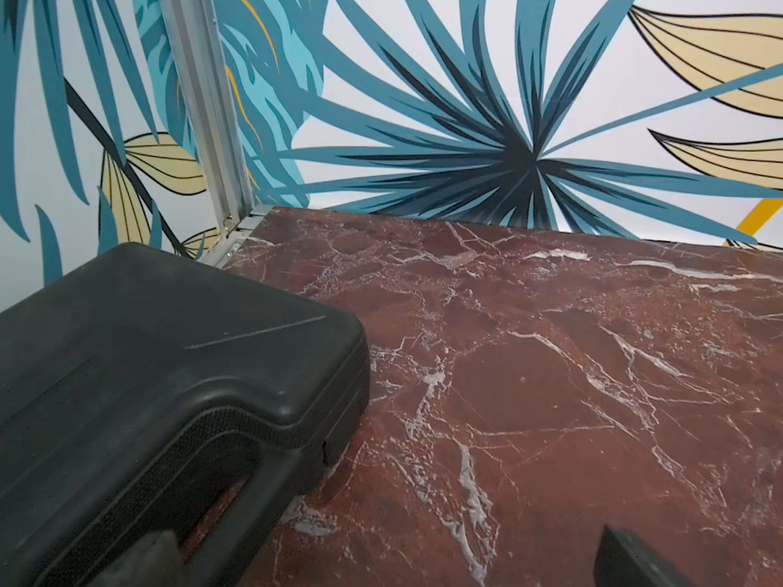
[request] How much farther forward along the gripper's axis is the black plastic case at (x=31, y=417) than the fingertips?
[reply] 8.0 centimetres.
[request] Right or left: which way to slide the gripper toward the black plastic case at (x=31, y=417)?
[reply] Left.
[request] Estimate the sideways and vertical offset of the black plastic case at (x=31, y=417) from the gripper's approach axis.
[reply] Left by 14.7 centimetres and down by 3.6 centimetres.
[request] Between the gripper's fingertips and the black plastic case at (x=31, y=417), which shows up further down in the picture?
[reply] The gripper's fingertips.
